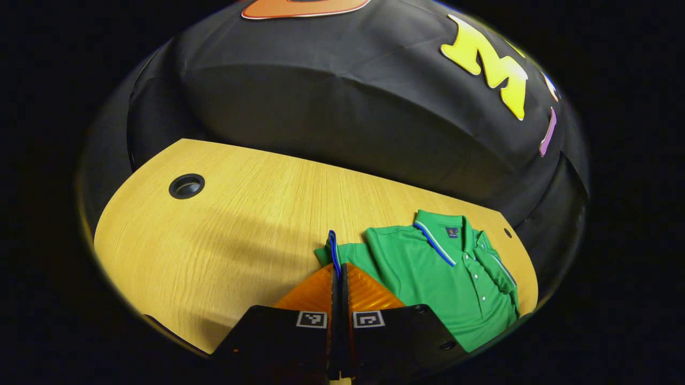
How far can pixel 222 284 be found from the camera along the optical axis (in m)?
0.092

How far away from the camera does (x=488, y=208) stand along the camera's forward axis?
1.487ft

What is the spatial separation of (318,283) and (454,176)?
39.3 cm

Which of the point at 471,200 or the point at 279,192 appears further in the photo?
the point at 471,200

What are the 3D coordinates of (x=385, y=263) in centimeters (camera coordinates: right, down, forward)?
(4.4, 7.8, 16.0)

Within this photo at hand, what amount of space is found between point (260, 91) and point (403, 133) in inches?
10.00

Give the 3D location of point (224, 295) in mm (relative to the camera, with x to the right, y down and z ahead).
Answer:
(-89, 86, 85)

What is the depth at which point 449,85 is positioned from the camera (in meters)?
0.198

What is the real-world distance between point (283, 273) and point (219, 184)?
14.3 centimetres

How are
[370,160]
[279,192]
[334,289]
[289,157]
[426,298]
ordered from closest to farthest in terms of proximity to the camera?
[334,289] < [426,298] < [279,192] < [289,157] < [370,160]

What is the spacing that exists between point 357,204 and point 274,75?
0.259 metres

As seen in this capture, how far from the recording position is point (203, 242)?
0.360 ft

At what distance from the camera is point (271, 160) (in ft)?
0.819

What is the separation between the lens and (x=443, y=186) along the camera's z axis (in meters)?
0.366

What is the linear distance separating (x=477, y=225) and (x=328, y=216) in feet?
1.164

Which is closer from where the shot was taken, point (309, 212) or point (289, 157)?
point (309, 212)

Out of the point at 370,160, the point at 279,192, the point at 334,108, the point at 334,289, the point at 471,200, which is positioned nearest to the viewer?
the point at 334,289

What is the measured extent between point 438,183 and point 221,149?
45.4cm

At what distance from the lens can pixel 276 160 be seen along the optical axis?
25.5cm

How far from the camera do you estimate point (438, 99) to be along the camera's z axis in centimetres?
22.0

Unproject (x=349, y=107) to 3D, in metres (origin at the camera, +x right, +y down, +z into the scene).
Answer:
(0.012, -0.158, 0.235)

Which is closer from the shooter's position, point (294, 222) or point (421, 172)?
point (294, 222)

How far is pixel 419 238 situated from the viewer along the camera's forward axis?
0.218m
